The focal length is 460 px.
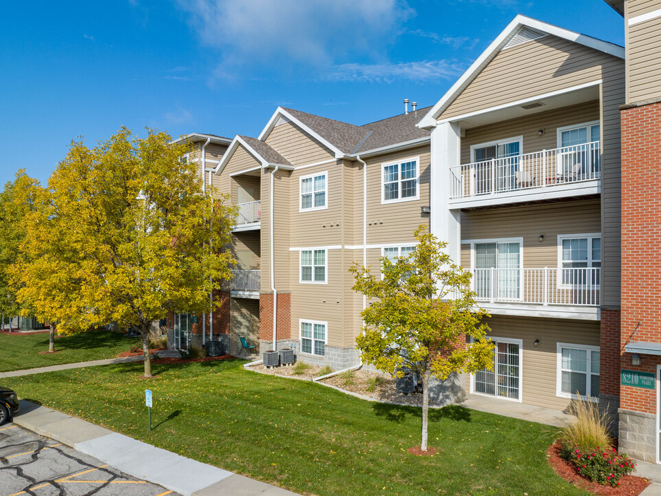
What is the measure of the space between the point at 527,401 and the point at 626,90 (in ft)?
32.1

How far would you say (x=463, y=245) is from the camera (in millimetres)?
16958

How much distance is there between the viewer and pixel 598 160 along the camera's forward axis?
13652mm

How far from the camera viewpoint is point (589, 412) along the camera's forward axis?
1123cm

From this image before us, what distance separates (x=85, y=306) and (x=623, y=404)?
18080 millimetres

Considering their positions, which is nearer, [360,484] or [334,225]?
[360,484]

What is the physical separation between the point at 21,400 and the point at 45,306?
151 inches

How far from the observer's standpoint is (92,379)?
19.4m

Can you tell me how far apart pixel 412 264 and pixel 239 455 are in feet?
20.4

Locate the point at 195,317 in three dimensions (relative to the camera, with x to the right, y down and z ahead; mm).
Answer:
(-7768, 4010, 26584)

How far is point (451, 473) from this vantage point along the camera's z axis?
10004 millimetres

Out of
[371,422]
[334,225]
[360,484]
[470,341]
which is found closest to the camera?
[360,484]

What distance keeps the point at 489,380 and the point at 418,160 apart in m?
8.76

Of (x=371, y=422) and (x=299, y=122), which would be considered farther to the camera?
(x=299, y=122)

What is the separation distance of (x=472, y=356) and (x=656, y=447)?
4540 millimetres

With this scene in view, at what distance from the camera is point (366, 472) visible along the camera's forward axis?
10.0 m

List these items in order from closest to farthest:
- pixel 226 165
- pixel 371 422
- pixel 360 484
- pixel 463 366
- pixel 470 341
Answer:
1. pixel 360 484
2. pixel 463 366
3. pixel 371 422
4. pixel 470 341
5. pixel 226 165

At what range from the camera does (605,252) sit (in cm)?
1268

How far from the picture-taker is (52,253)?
19.0m

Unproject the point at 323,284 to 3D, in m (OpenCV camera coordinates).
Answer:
(-0.34, 1.72, 21.67)

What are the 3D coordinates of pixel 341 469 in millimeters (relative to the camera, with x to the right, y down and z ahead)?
(248, 4837, 10143)

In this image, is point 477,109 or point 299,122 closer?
point 477,109

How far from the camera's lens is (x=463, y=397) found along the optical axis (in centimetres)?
1558
